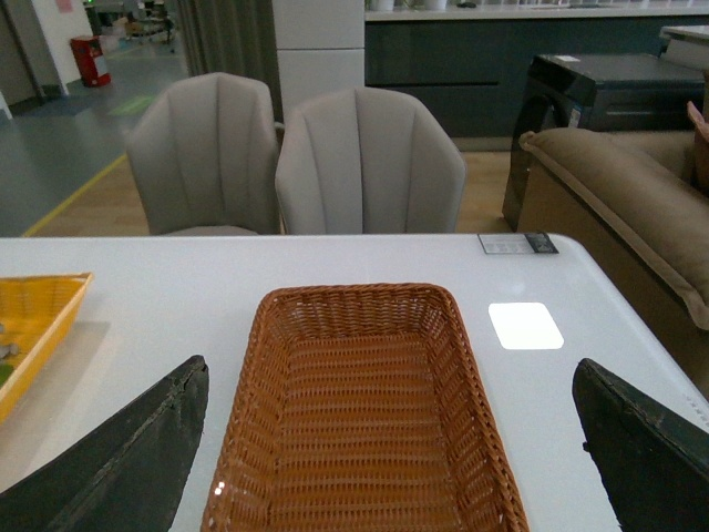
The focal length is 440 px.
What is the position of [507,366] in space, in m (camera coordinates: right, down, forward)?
(0.193, 0.120, 0.554)

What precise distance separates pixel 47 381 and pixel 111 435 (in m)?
0.59

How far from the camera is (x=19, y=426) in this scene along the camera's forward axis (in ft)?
1.60

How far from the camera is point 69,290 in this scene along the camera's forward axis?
2.032 feet

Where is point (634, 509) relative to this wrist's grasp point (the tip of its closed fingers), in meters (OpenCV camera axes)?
(0.044, 0.022, -0.020)

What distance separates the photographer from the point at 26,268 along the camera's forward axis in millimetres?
736

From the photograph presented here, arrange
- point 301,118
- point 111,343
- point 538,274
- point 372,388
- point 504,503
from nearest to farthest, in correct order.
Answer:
1. point 504,503
2. point 372,388
3. point 111,343
4. point 538,274
5. point 301,118

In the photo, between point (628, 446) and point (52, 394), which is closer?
point (628, 446)

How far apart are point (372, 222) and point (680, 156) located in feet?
3.48

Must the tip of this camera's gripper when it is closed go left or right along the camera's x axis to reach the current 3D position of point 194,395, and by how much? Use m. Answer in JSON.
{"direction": "left", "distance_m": 0.041}

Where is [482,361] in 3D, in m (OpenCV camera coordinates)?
(0.162, 0.115, 0.557)

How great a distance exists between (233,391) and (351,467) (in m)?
0.17

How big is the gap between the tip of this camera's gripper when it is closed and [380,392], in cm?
41.8

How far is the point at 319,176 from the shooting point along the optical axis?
3.694 feet

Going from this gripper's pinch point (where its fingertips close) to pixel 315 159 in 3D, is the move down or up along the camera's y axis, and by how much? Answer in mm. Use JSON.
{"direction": "up", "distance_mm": 304}

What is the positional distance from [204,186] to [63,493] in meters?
1.47

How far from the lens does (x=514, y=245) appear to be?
0.82 m

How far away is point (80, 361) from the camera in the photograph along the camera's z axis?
566 mm

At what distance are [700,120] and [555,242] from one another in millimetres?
869

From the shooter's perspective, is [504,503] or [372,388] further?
[372,388]

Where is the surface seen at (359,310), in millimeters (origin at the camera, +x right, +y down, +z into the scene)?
(7, 52, 574)

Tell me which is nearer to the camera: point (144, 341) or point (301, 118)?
point (144, 341)

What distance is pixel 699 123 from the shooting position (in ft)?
4.18

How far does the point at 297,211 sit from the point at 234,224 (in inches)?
18.84

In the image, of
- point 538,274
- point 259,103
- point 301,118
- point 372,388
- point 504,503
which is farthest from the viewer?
point 259,103

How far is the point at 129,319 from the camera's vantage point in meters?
0.63

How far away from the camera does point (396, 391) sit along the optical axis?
50.3 cm
